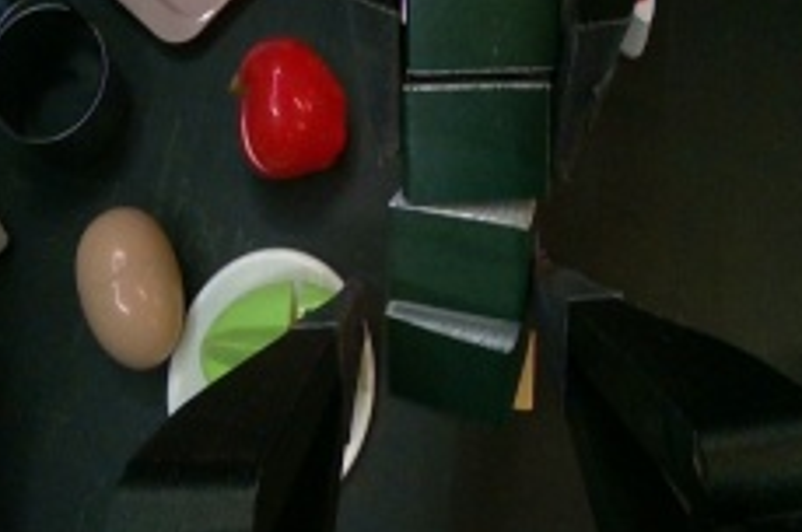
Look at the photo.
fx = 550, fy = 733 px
[request] Spin the picture half a turn in its own plane. Which side of the egg at pixel 127,278 is the red pepper at pixel 292,103 on then, left or right?
[reply] left
[request] The gripper is over the egg at pixel 127,278 and must go to the red pepper at pixel 292,103. Which way across the image should it move, right or left?
[reply] right
